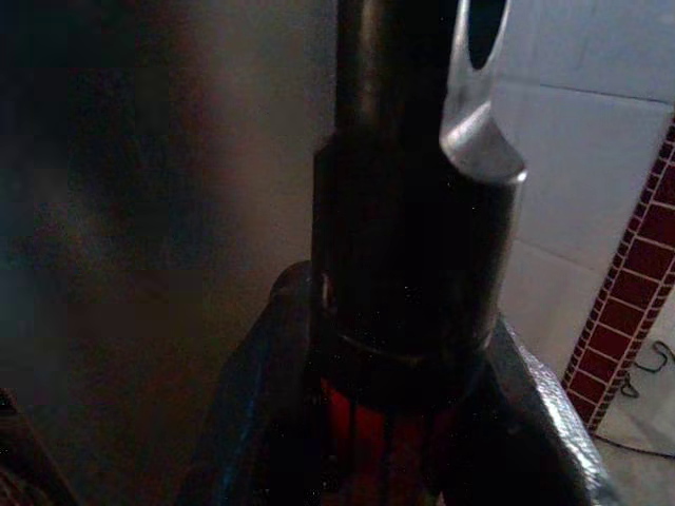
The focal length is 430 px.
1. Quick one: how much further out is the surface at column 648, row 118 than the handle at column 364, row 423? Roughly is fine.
About 17 in further away.
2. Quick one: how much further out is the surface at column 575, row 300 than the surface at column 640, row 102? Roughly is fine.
About 6 in further away.
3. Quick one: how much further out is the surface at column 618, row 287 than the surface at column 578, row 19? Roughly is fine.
About 3 in further away.
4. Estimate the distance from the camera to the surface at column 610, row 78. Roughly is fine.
Around 20 in.
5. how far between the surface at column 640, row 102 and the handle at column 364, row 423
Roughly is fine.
The distance is about 23 in.
